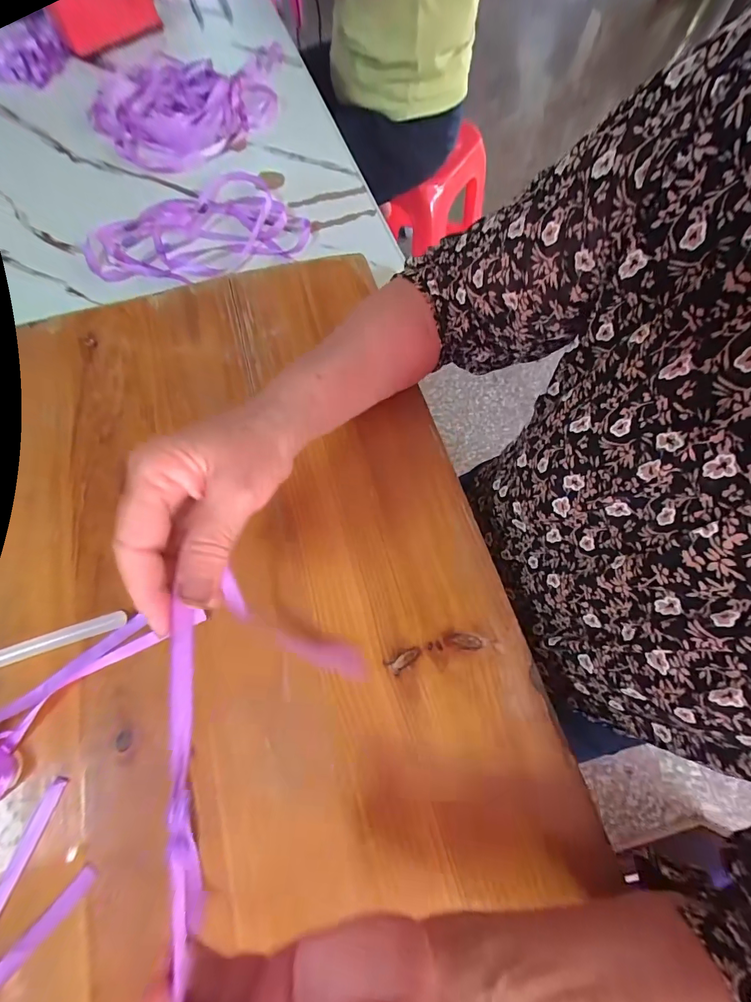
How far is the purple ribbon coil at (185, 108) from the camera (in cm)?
58.0
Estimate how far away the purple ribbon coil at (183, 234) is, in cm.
49.0
